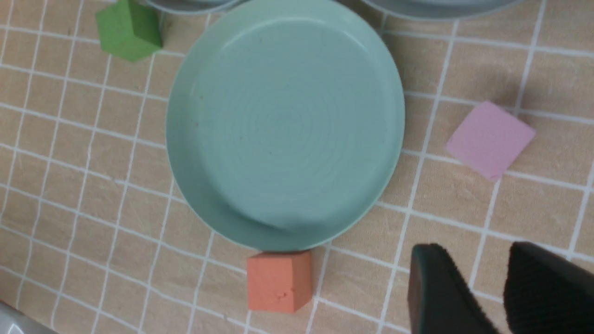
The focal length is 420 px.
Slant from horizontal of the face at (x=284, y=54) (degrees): 1
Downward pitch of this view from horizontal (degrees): 67
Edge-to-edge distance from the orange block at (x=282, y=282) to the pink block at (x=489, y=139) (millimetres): 116
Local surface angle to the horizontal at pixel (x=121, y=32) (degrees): 1
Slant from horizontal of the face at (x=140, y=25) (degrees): 87
